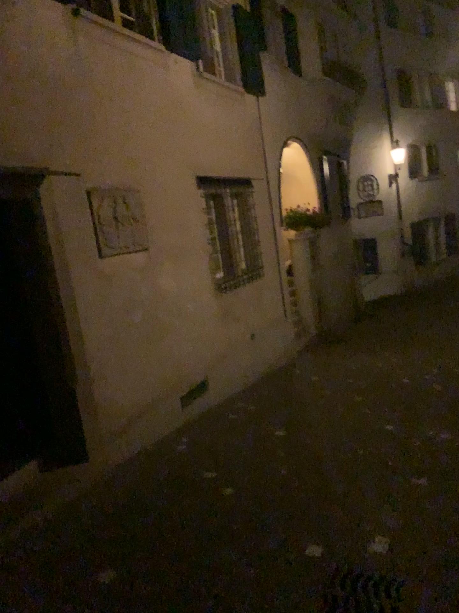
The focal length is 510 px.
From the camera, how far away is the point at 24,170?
3.74m

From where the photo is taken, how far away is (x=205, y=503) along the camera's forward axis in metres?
3.60

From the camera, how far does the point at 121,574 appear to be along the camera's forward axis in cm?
282

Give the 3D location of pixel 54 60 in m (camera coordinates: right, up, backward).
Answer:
(-1.40, 1.93, -4.13)

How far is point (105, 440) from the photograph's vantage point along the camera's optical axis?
4461 mm

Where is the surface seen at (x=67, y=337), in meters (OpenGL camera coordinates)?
(-1.28, -0.30, -4.07)

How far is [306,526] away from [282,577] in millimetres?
535

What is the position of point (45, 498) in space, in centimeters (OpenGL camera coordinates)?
(-132, -143, -370)

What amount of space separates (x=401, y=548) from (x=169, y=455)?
7.40ft

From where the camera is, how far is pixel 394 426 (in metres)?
4.85

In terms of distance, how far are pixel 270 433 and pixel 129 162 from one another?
9.62 ft

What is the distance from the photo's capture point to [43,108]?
3963 mm

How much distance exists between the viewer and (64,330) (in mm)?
4062

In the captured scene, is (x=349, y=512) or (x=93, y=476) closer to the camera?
(x=349, y=512)

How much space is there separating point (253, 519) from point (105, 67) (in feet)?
13.3

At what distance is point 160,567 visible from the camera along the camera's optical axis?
2.83m

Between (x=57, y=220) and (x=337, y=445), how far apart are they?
3.03 metres

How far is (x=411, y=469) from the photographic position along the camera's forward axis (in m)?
3.91

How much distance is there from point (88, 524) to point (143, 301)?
217 cm
